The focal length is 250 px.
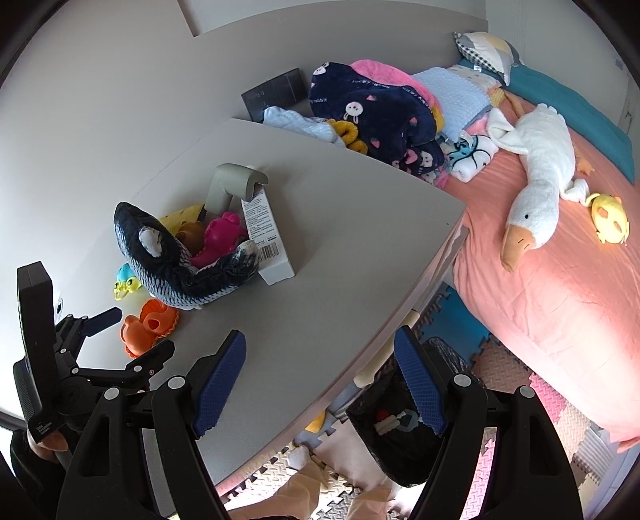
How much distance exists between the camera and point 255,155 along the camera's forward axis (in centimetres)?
32.9

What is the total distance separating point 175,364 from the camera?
196mm

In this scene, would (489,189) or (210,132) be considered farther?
(489,189)

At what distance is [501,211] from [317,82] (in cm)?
55.7

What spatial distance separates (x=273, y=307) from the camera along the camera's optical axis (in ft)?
0.68

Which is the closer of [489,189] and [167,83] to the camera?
[167,83]

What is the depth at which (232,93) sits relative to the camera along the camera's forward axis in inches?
15.81

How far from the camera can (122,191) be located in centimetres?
35.1

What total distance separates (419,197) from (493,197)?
0.49 meters

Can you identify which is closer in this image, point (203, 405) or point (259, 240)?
point (203, 405)

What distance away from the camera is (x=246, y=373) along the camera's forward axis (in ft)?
0.60

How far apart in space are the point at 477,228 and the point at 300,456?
0.92 m

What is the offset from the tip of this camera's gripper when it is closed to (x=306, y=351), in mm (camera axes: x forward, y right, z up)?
(55, -12, -28)

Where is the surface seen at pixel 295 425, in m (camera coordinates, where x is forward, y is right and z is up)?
(0.165, -0.019, -0.123)

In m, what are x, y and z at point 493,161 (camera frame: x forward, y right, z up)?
(0.584, 0.556, 0.343)

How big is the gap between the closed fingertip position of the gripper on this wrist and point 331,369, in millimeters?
61

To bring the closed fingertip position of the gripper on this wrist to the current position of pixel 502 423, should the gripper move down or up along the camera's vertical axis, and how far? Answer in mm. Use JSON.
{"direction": "down", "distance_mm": 21}

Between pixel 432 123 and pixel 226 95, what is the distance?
426 mm

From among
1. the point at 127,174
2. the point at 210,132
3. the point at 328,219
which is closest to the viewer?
the point at 328,219

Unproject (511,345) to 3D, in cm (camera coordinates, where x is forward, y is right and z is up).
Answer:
(66.6, 70.3, -27.9)

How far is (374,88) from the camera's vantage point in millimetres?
397

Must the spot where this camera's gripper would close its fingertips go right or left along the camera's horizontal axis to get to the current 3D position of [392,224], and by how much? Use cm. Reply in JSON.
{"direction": "right", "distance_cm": 6.8}

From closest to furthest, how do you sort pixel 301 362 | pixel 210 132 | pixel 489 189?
pixel 301 362, pixel 210 132, pixel 489 189

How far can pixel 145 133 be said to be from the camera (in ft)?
1.07

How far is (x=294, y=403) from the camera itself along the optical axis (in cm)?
16.6

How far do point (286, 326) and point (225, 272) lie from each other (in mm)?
66

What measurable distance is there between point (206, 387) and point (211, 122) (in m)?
0.53
